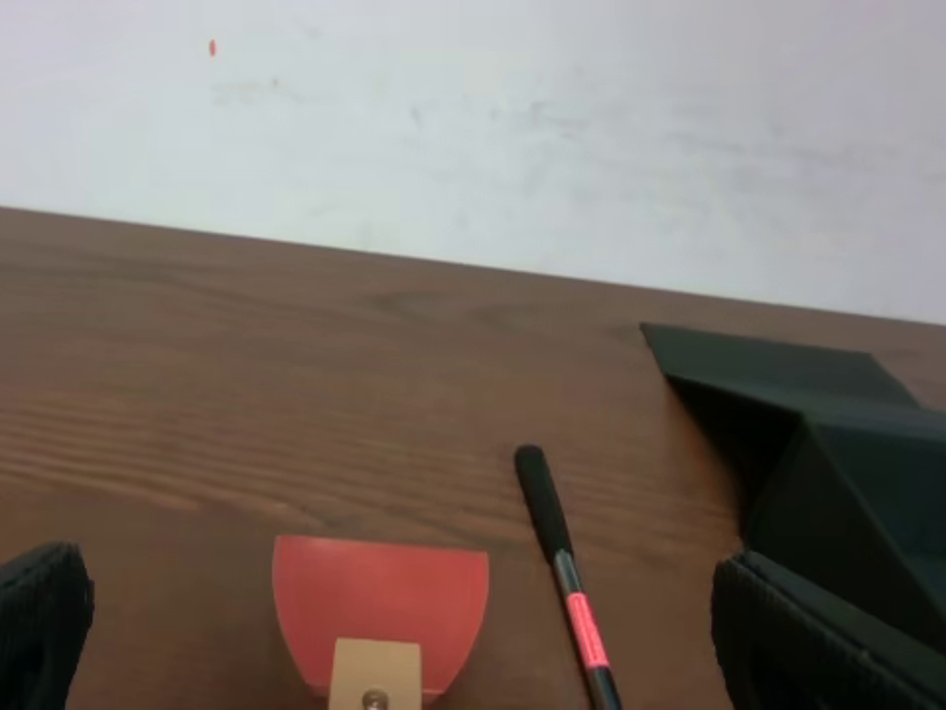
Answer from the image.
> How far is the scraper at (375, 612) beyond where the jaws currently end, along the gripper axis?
12.1 centimeters
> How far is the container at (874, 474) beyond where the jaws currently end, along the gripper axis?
18.2 centimeters
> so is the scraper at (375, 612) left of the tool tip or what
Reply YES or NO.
YES
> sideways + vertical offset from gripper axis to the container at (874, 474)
right: 22.9 centimeters, down: 11.5 centimeters
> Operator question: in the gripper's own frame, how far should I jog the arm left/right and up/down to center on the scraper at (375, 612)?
left: 1.2 centimeters, down: 14.0 centimeters
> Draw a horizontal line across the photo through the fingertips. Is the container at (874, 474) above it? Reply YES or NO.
YES
